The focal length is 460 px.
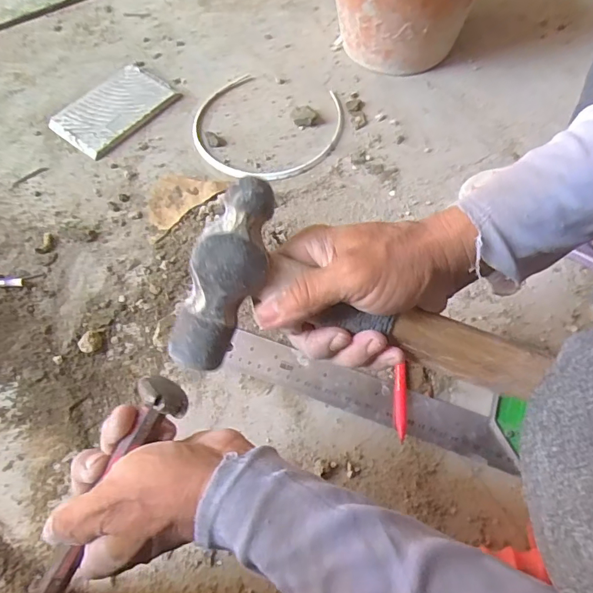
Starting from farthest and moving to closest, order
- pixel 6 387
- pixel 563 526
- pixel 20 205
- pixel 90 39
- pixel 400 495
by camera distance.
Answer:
pixel 90 39, pixel 20 205, pixel 6 387, pixel 400 495, pixel 563 526

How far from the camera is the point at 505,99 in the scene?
2.019 ft

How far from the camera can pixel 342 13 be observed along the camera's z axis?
60.8 centimetres

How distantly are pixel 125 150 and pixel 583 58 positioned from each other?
24.79 inches

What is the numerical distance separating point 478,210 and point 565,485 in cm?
18.3

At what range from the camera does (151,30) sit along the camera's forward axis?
685mm

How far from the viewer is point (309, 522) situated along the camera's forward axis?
0.23 m

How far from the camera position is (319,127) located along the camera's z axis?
23.57 inches

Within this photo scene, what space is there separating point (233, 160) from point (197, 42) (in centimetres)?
24.2

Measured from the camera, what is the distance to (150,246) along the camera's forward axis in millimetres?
522

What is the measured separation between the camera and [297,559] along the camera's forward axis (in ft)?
0.71

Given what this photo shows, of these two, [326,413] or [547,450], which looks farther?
[326,413]

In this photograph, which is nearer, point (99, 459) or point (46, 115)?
point (99, 459)

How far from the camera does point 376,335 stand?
26.7cm

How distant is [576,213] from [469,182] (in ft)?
0.97

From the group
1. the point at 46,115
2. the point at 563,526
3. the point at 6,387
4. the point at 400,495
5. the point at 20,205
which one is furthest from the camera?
the point at 46,115

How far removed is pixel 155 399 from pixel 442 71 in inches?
23.98

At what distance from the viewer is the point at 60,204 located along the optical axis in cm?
55.2

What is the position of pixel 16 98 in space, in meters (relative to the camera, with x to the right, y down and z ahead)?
(-0.381, -0.269, 0.629)

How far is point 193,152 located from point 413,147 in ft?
0.91

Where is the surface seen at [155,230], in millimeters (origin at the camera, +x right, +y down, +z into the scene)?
(-162, -75, 529)

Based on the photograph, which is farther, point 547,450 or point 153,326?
point 153,326

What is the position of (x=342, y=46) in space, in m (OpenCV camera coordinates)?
(0.067, -0.364, 0.672)
